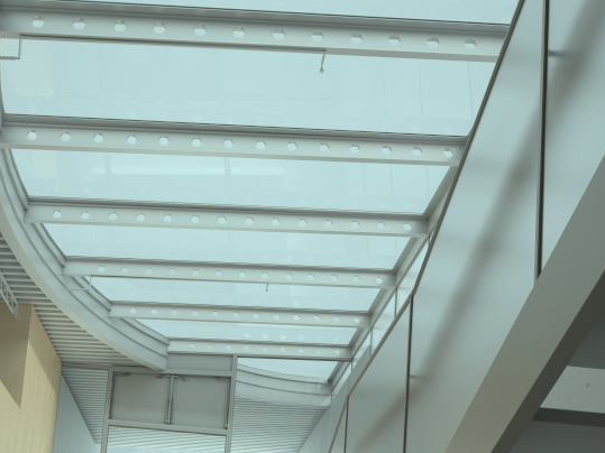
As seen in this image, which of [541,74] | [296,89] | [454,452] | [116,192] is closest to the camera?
[541,74]

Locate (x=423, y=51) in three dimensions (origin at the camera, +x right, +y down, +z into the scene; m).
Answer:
(0.93, -1.28, 8.11)

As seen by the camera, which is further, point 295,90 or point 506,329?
point 295,90

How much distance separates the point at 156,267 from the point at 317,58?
15.9 feet

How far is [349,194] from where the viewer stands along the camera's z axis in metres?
10.9

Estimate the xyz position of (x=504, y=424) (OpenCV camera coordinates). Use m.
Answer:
(0.52, 0.49, 2.42)

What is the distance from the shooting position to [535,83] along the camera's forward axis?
2713 millimetres

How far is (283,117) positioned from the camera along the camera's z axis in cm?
939

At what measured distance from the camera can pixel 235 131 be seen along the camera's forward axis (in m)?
9.60

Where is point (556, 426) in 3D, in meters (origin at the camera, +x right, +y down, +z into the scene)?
(0.68, 0.52, 2.52)

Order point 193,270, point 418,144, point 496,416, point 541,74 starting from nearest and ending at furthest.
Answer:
point 496,416 → point 541,74 → point 418,144 → point 193,270

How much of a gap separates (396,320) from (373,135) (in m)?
5.67

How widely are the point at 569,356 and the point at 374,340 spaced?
12.0 meters

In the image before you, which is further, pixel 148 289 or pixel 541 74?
pixel 148 289

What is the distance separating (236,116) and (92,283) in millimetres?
4908

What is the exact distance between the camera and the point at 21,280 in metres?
11.9

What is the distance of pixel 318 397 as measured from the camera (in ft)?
51.4

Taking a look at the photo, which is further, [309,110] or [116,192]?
[116,192]

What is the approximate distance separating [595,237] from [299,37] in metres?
6.20

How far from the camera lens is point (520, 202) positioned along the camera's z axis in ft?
8.77

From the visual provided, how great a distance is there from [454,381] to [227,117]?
6.58 meters

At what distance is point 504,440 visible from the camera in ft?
8.02

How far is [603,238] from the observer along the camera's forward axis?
79.1 inches
